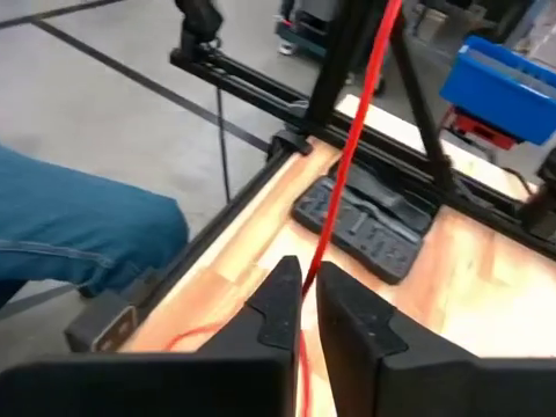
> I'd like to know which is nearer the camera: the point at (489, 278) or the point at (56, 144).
The point at (489, 278) is closer.
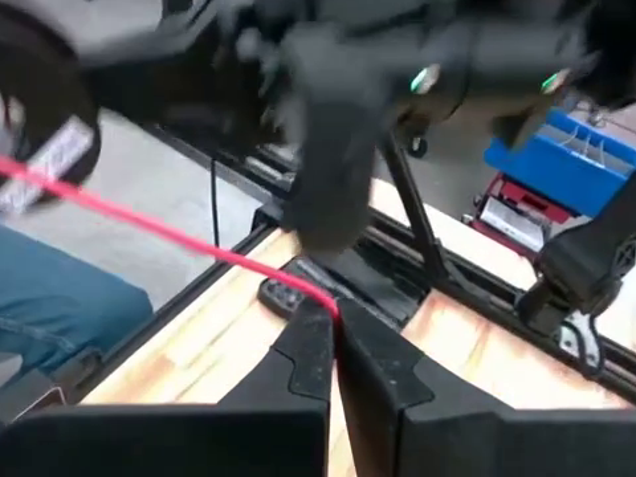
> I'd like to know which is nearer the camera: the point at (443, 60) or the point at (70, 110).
The point at (70, 110) is closer.
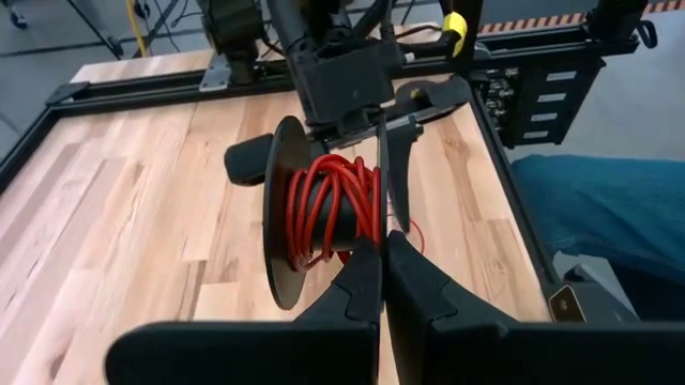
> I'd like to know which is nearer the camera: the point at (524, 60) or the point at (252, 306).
The point at (252, 306) is closer.
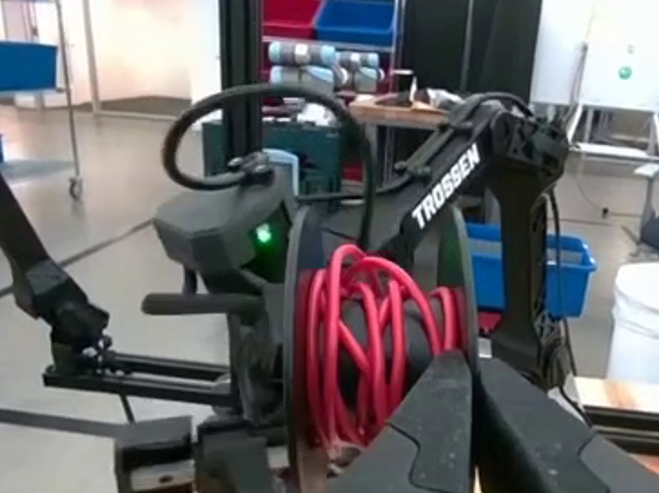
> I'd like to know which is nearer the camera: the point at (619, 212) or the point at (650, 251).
The point at (650, 251) is closer.
